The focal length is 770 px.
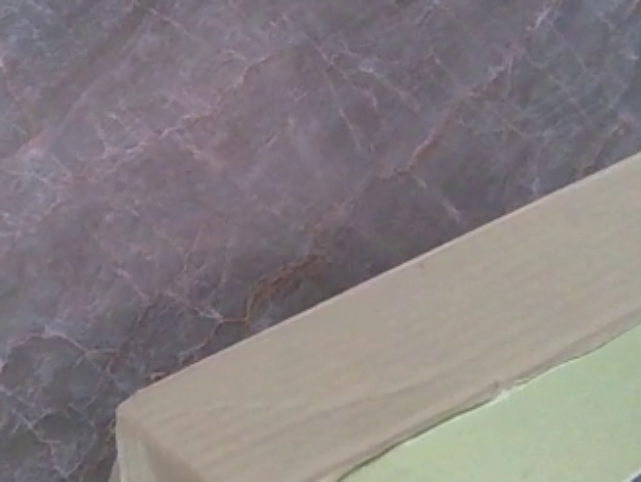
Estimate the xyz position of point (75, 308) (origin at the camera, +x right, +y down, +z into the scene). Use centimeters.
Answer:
(-7.0, 1.9, 21.3)

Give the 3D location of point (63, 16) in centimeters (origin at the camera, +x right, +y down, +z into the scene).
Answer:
(-7.4, -6.5, 22.0)

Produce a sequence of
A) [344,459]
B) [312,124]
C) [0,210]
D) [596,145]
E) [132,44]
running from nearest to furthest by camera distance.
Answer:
[344,459]
[0,210]
[132,44]
[312,124]
[596,145]

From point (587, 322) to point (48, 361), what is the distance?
5.91 inches

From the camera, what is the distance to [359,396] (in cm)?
9.8

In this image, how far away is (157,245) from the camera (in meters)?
0.225

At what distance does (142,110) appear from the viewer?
227 millimetres

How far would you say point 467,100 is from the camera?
27.4 centimetres

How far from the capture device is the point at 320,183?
0.249m

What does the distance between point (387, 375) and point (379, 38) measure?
181mm

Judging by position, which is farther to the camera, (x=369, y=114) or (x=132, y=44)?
(x=369, y=114)

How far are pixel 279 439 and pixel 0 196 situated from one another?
0.148 m

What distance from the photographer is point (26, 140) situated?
0.212 metres

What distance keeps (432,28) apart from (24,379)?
0.174m

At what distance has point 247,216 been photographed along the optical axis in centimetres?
23.7

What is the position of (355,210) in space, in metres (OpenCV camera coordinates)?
(0.011, -0.009, 0.253)

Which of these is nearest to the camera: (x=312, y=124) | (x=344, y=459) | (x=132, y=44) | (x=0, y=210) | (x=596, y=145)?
(x=344, y=459)

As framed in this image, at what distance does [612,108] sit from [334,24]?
0.111m

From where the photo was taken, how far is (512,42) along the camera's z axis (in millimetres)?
284

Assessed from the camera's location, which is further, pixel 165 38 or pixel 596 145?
pixel 596 145

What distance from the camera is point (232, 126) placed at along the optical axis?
9.38 inches

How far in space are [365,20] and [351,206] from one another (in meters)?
0.061

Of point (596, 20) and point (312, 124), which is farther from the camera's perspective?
point (596, 20)
